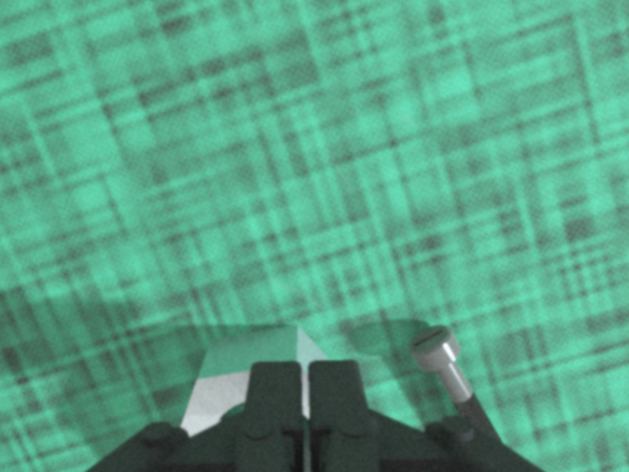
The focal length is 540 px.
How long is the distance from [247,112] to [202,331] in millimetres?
56

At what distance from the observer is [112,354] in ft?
0.453

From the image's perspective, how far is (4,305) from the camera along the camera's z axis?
0.134 metres

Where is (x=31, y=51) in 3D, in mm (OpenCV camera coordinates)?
(-65, -42, 119)

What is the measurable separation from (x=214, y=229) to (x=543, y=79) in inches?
3.31

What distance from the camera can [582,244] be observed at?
13.4cm

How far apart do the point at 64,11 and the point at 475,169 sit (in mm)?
101

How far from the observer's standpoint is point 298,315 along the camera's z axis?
137mm

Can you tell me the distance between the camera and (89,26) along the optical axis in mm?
118

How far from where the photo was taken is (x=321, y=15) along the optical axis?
0.391 ft

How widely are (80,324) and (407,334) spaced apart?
3.27 inches

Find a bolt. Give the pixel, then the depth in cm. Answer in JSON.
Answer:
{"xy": [441, 359], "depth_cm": 12.8}

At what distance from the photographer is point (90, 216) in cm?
12.9

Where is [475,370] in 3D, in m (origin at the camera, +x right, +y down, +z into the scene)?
(0.041, 0.034, 0.141)

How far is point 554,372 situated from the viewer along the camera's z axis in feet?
0.466
